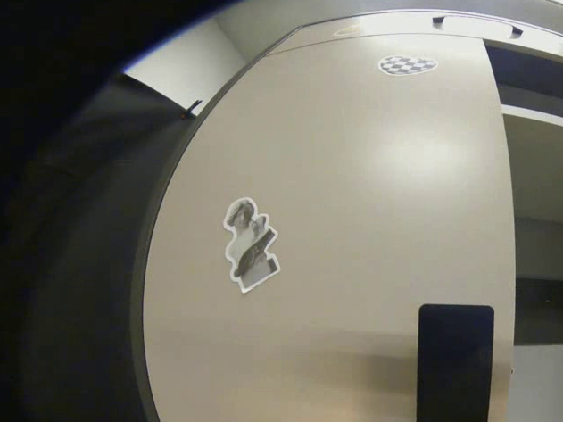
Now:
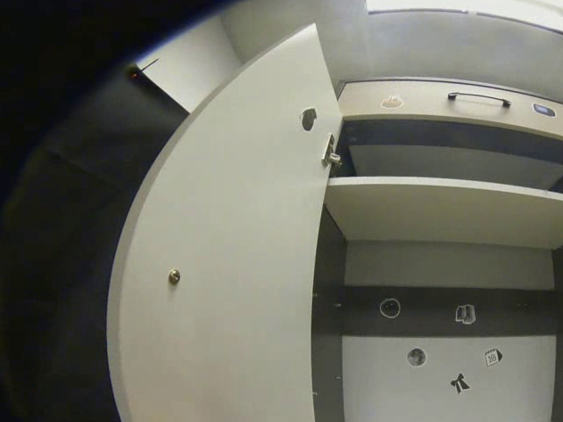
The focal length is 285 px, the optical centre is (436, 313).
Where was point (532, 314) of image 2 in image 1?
[557, 315]
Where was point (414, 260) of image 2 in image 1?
hidden
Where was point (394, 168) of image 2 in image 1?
hidden
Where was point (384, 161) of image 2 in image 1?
hidden
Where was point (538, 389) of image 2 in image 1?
[556, 413]
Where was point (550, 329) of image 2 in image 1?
out of view
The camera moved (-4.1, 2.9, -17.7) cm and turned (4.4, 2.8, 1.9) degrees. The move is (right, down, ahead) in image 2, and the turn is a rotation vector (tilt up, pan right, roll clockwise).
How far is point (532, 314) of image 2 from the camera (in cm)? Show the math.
Match in image 1: (557, 315)
Lens distortion: too large to triangulate
Depth by eye ≈ 63.4 cm
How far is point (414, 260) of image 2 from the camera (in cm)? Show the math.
Match in image 1: hidden, so can't triangulate
Depth by eye ≈ 61.2 cm
